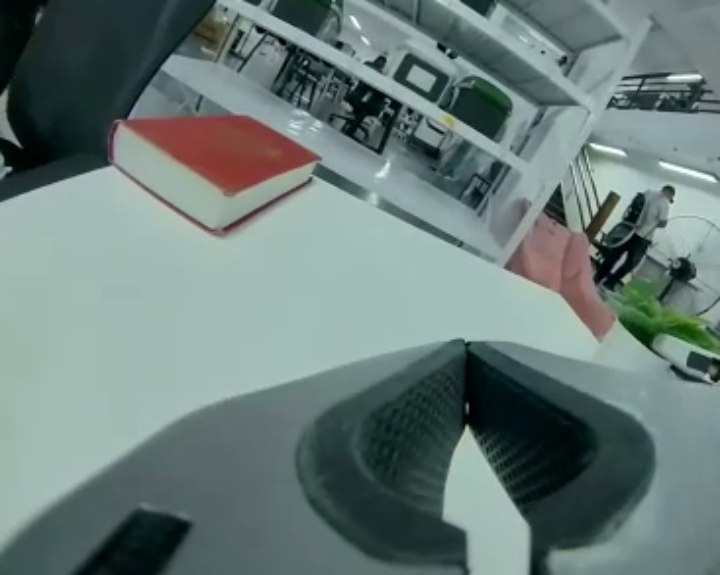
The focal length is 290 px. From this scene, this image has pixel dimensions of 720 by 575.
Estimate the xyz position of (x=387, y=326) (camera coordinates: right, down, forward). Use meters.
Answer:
(0.026, 0.040, 0.307)

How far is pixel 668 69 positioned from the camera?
196.3 centimetres

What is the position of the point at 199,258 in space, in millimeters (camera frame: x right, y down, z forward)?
(-142, -19, 266)

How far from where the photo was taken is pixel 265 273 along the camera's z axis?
292 millimetres

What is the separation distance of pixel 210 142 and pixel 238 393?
10.96 inches

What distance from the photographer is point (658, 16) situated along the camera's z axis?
710mm

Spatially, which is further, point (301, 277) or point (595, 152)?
point (595, 152)

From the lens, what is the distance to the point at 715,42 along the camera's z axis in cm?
58.7

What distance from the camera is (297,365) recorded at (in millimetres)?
232

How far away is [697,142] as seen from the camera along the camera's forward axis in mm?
1981

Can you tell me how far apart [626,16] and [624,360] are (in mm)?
2096

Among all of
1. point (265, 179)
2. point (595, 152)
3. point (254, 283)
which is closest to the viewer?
point (254, 283)

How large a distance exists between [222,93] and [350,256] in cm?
130.5

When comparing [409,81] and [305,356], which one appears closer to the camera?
[305,356]

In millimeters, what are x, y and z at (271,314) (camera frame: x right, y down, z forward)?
(-72, 23, 258)

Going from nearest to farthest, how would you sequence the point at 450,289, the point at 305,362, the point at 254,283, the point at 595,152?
the point at 305,362
the point at 254,283
the point at 450,289
the point at 595,152

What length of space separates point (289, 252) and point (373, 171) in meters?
1.194

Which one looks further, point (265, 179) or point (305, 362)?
point (265, 179)

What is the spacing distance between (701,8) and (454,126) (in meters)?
2.012

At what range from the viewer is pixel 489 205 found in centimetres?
165.5

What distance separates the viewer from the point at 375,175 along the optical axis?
1.373 metres

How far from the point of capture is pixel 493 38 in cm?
78.3

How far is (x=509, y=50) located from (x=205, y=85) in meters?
1.344
